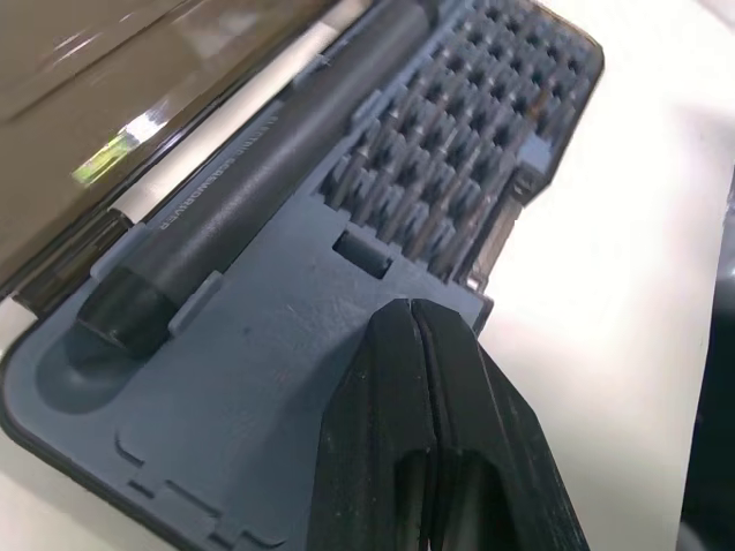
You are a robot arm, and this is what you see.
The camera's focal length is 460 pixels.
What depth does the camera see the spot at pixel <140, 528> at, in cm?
8.6 centimeters
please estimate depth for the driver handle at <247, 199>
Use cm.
10.6 centimeters
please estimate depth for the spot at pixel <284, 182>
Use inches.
4.5 inches
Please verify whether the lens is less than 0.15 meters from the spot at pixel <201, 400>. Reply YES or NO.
YES
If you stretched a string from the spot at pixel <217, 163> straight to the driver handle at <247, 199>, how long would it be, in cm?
1.5 centimeters
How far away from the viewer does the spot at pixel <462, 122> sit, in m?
0.141 meters
